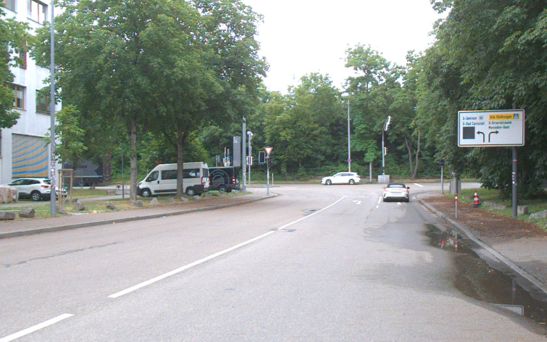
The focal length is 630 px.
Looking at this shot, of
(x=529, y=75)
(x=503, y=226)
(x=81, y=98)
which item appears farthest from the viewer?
(x=81, y=98)

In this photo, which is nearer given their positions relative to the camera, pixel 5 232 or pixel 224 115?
pixel 5 232

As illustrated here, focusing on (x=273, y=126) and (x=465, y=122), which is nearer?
(x=465, y=122)

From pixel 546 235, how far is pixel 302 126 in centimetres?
6225

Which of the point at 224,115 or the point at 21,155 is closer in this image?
the point at 224,115

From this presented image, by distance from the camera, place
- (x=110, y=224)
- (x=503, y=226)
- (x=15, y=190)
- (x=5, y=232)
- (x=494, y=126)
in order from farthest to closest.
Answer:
(x=15, y=190) → (x=494, y=126) → (x=110, y=224) → (x=503, y=226) → (x=5, y=232)

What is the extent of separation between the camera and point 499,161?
1133 inches

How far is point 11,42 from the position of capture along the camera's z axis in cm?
1949

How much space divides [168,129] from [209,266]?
32.5 metres

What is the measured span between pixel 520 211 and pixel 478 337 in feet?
65.2

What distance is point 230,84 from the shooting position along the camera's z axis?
41.3 meters

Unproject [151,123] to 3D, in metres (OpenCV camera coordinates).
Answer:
(-7.14, -2.63, 36.87)

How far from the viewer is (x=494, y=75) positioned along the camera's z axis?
68.0 ft

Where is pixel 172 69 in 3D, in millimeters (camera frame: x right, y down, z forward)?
(-5229, -5034, 32877)

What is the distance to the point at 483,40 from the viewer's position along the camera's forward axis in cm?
1949

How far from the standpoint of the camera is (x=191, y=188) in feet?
153

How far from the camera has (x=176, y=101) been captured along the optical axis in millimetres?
36801

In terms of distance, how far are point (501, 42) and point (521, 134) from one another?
1012 cm

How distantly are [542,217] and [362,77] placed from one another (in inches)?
2357

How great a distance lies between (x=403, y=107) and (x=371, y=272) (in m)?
66.7

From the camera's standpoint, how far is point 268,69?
41.8 meters

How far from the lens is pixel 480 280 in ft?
97.1

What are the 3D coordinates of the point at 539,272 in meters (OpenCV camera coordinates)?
(4.80, 1.74, 11.17)
